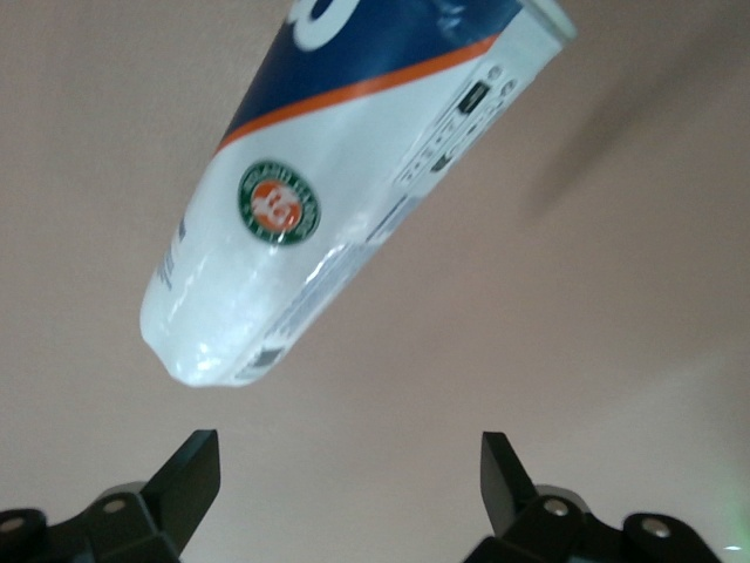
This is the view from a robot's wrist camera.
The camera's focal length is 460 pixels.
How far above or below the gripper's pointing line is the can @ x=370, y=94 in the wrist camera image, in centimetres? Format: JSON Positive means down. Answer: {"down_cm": -11.7}
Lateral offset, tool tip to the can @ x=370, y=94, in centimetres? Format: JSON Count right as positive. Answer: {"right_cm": 0.8}
